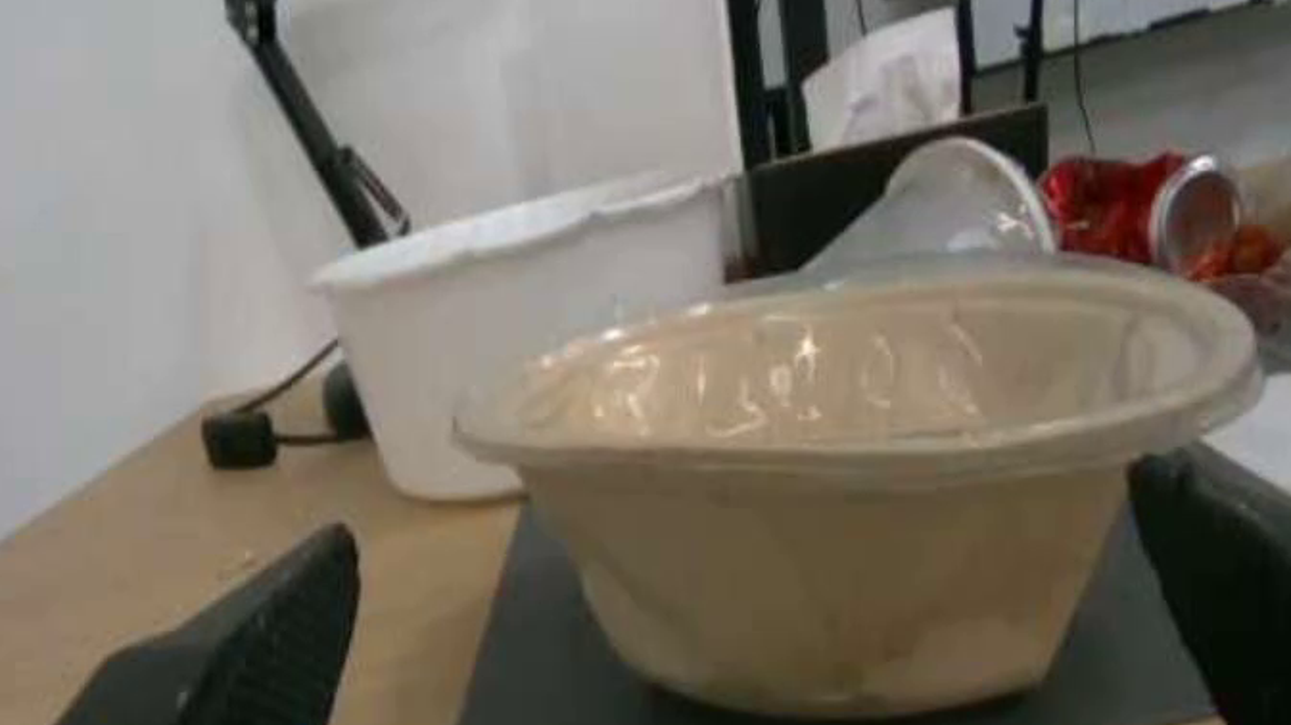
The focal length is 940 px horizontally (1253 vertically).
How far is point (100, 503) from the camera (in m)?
0.60
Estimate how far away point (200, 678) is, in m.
0.09
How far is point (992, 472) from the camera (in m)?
0.17
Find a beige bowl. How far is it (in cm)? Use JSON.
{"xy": [852, 491], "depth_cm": 18.3}
